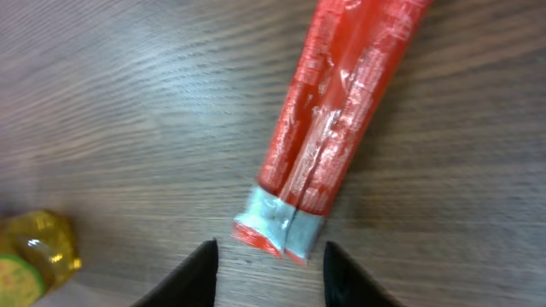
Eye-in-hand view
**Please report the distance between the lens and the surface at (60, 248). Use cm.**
18.1 cm

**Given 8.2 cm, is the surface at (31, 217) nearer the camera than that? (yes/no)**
no

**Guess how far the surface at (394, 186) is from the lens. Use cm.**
9.4 cm

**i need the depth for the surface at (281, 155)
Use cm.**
9.5 cm

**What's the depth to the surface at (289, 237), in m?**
0.104 m

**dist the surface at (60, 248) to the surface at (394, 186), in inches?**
8.2 in

